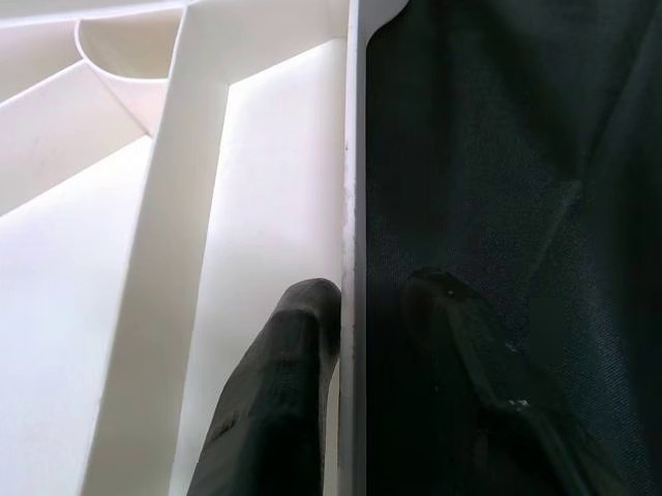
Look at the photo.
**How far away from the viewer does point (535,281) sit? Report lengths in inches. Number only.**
3.9

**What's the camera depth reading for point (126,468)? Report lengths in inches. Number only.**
3.3

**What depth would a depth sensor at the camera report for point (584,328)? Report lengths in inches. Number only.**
3.7

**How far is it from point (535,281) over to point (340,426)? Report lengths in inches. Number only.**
2.3

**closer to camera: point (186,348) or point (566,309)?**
point (566,309)

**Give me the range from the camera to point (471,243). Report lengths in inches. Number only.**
4.1

